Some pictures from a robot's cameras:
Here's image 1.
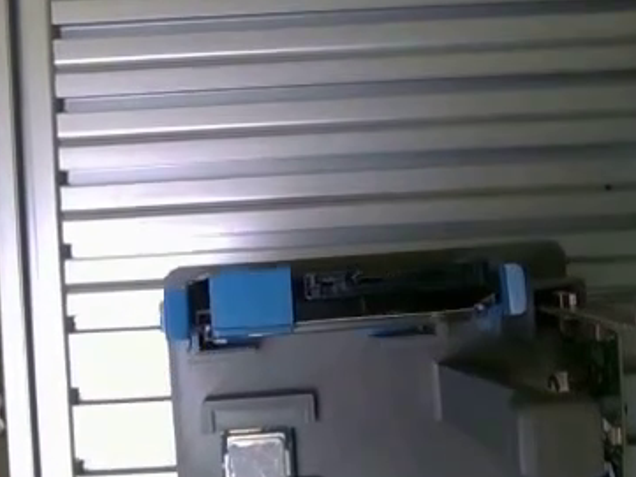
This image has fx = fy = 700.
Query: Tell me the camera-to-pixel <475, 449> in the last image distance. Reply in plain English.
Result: Along the camera's viewing axis, pixel <475, 449> in the last image is 37.4cm out.
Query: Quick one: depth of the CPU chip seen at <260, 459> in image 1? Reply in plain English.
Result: Along the camera's viewing axis, the CPU chip seen at <260, 459> in image 1 is 35.2cm out.
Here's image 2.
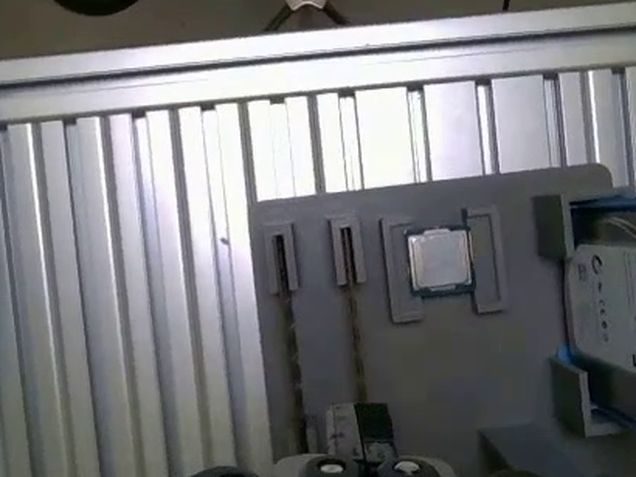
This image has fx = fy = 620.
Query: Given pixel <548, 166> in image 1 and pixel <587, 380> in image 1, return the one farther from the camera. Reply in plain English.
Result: Of pixel <548, 166> in image 1 and pixel <587, 380> in image 1, the one with the larger depth is pixel <548, 166> in image 1.
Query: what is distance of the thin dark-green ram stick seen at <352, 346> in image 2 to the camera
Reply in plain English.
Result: The estimated depth of the thin dark-green ram stick seen at <352, 346> in image 2 from the camera is 34.8cm.
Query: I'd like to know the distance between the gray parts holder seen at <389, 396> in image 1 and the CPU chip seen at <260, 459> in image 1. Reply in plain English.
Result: Going straight from the gray parts holder seen at <389, 396> in image 1 to the CPU chip seen at <260, 459> in image 1 covers 7.8cm.
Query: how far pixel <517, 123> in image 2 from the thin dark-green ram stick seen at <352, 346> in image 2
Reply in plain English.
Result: The vector from pixel <517, 123> in image 2 to the thin dark-green ram stick seen at <352, 346> in image 2 has a length of 15.9cm.
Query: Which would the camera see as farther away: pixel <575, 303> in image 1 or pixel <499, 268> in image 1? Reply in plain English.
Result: Of the two, pixel <575, 303> in image 1 and pixel <499, 268> in image 1, the farther is pixel <575, 303> in image 1.
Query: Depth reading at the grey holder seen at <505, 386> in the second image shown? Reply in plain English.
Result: Seen from the camera, the grey holder seen at <505, 386> in the second image shown lies at a depth of 35.1cm.
